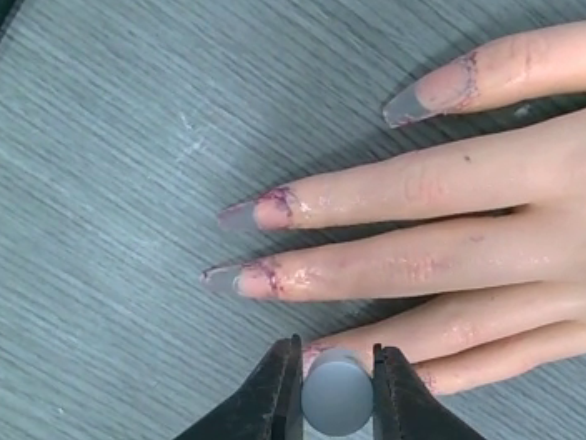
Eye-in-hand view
> So how far away from us is the spot at (576, 275) in this picture in centimeters? Roughly is fine.
It's 15cm away.
> In this picture, how far from the camera is the spot at (152, 200) in centimeters? Roughly is fine.
It's roughly 18cm from the lens.
> How far is the spot at (9, 287) from where the picture was taken in centimeters? Roughly is fine.
Depth: 19cm.
> How far away does the spot at (383, 169) sit from the point where this was shot in centimeters? Roughly is fine.
Roughly 16cm.
> For this image, determine the depth of the spot at (501, 364). (Unit: centimeters) Roughly is fine.
Maybe 17cm.
> If you measured straight from the spot at (152, 200) to the spot at (501, 364) with a ruler, what would you get in centimeters? Roughly is fine.
Close to 11cm.
> Say the depth of the spot at (227, 330). (Unit: centimeters) Roughly is fine.
19cm or so.
> how far between the spot at (383, 169) and the spot at (9, 287)
(Unit: centimeters) Roughly is fine.
It's about 11cm.
